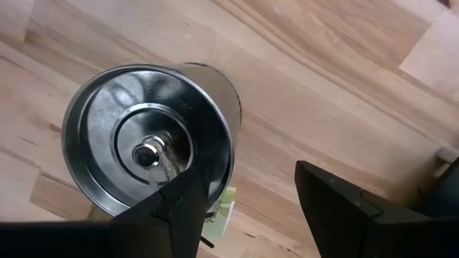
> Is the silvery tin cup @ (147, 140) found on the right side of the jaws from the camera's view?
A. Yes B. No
B.
